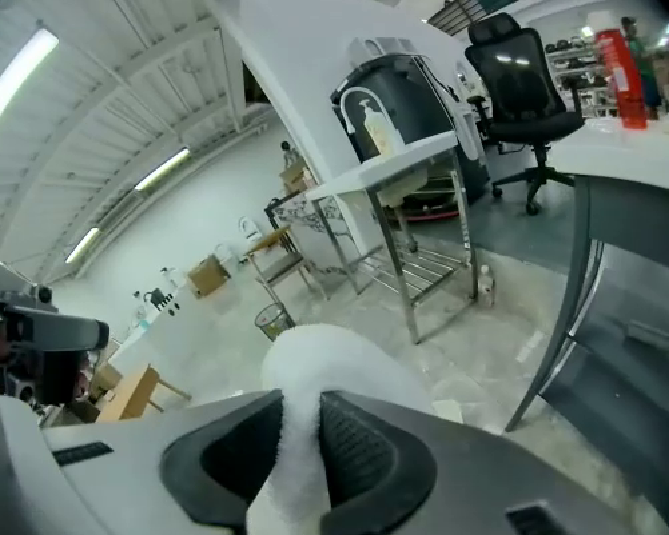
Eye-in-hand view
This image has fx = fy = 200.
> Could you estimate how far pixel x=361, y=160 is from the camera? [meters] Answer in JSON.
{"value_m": 1.49}
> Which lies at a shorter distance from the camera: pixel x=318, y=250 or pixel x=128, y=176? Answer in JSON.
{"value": "pixel x=318, y=250"}
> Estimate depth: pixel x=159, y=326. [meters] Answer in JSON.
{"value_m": 1.65}
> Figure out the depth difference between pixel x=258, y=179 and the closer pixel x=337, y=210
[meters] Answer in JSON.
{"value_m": 2.69}
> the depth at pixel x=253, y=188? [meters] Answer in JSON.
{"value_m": 4.34}
